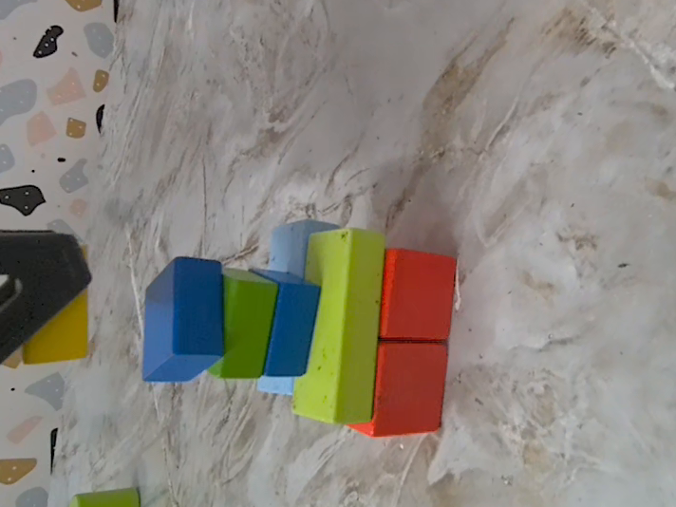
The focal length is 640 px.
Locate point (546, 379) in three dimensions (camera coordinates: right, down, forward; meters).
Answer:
(0.066, 0.037, 0.194)

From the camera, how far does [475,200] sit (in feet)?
0.763

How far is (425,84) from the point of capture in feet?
0.879

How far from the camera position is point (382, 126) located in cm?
29.4

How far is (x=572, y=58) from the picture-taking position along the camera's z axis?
0.197m

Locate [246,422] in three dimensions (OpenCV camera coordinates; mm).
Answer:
(-44, 85, 377)

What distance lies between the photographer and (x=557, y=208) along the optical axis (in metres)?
0.197

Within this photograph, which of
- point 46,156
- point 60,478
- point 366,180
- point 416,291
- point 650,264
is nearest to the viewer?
point 650,264

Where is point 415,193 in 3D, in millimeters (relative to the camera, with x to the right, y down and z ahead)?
(34, -24, 266)

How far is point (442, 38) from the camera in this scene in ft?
0.858

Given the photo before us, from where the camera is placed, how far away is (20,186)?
2.696 ft

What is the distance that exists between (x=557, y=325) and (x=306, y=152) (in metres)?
0.197

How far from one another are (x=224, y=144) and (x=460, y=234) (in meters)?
0.259

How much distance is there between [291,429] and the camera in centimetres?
33.2

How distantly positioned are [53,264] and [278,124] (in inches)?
8.22

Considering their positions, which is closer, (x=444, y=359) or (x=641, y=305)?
(x=641, y=305)

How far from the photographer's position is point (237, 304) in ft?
0.721

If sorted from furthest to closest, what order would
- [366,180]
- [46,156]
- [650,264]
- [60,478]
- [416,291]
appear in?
[46,156], [60,478], [366,180], [416,291], [650,264]

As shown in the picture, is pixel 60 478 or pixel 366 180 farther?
pixel 60 478

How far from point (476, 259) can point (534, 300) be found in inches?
1.30

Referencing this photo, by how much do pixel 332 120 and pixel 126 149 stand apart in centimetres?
39.2

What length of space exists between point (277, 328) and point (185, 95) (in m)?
0.366
